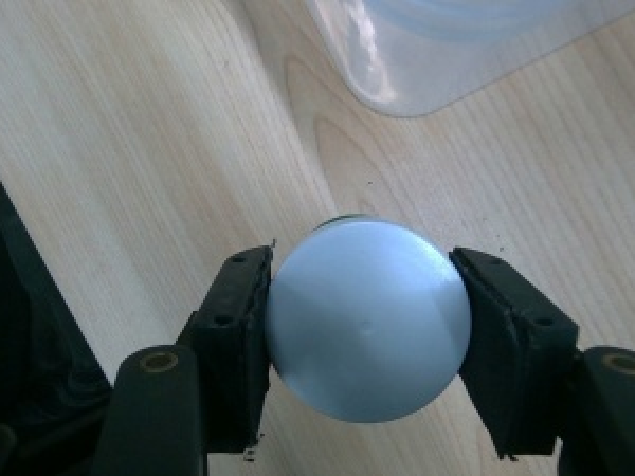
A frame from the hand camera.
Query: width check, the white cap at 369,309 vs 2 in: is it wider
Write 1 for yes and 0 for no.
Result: 0
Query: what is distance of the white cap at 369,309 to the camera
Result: Roughly 3.2 in.
